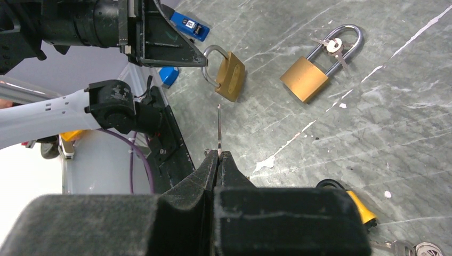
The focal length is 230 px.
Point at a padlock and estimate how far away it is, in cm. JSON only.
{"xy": [228, 82], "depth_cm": 37.8}
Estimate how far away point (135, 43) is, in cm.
29.3
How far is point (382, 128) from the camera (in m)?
0.26
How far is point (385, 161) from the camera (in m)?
0.25
